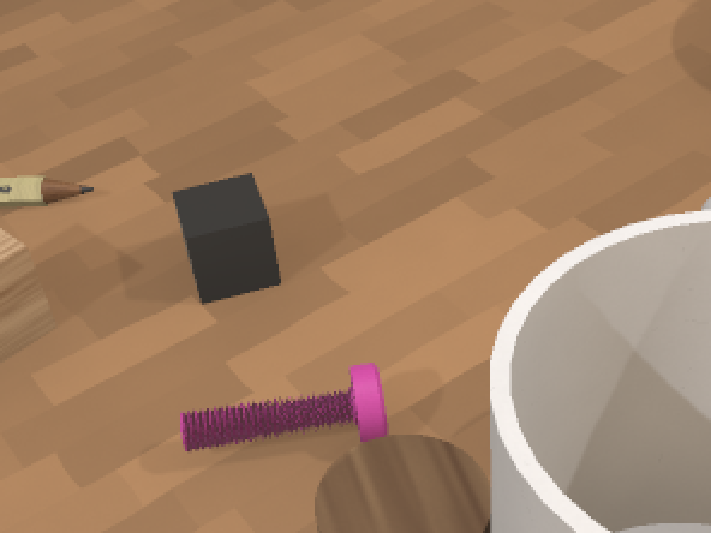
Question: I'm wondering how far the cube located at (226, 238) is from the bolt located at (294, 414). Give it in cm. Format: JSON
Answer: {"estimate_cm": 6.3}

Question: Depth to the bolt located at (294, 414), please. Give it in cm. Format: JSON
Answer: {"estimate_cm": 26.1}

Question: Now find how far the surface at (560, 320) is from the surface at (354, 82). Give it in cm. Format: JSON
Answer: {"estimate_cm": 22.9}

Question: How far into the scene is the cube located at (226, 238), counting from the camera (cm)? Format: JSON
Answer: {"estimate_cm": 30.3}

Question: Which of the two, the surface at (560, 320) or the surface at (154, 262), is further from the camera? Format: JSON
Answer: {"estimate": "surface at (154, 262)"}

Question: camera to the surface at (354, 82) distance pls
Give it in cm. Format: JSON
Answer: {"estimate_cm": 40.0}

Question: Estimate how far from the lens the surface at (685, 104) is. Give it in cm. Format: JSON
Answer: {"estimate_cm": 36.9}

